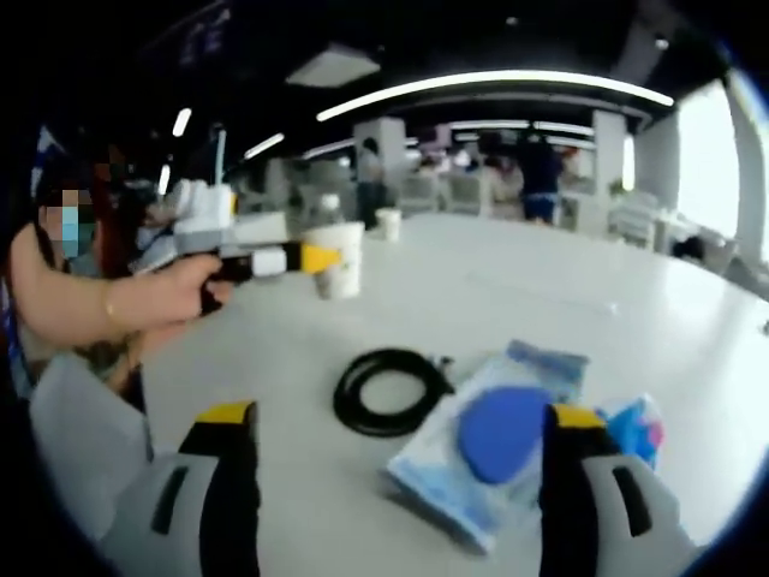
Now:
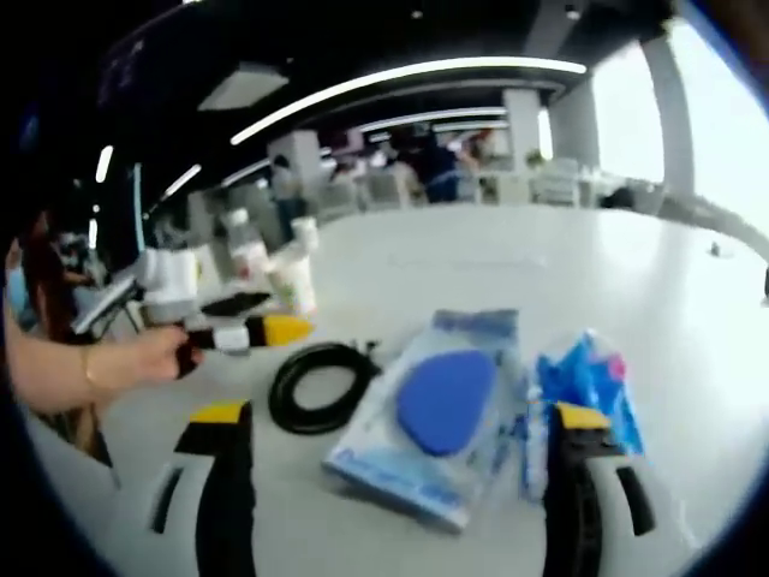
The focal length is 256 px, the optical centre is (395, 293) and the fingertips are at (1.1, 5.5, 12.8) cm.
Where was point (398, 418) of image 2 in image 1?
[458, 440]
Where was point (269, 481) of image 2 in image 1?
[324, 475]
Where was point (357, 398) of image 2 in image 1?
[425, 412]
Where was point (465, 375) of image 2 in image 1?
[527, 412]
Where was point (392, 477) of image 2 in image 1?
[441, 493]
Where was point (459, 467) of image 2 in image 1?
[501, 497]
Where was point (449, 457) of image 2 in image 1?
[495, 486]
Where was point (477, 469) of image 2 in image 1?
[516, 502]
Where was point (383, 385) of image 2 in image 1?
[452, 404]
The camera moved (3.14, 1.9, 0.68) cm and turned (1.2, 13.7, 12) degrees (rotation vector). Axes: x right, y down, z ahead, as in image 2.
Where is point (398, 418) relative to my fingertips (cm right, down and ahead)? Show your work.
Same point in image 1: (458, 440)
Lens distortion: too large to triangulate
Depth ≈ 18.5 cm
Right of the camera ≈ 0.2 cm
Down from the camera ≈ 9.9 cm
Offset = (right, down, depth) - fingertips = (0.2, 9.9, 18.5) - (1.1, 5.5, 12.8) = (-0.9, 4.4, 5.7) cm
Would the fingertips close on that exact spot? no
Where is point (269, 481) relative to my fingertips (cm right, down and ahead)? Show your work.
Same point in image 1: (324, 475)
Lens distortion: too large to triangulate
Depth ≈ 14.4 cm
Right of the camera ≈ -10.1 cm
Down from the camera ≈ 15.0 cm
Offset = (right, down, depth) - fingertips = (-10.1, 15.0, 14.4) - (1.1, 5.5, 12.8) = (-11.2, 9.5, 1.6) cm
Would the fingertips close on that exact spot? no
